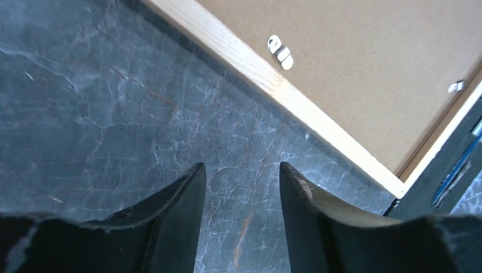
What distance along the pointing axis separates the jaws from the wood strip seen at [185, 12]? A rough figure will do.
roughly 4 centimetres
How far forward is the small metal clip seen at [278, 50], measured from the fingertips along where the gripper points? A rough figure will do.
roughly 6 centimetres
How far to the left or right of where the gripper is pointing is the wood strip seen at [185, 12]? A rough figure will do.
left 3 centimetres
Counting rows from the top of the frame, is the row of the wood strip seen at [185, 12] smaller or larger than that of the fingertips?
smaller
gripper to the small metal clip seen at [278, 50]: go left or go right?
right
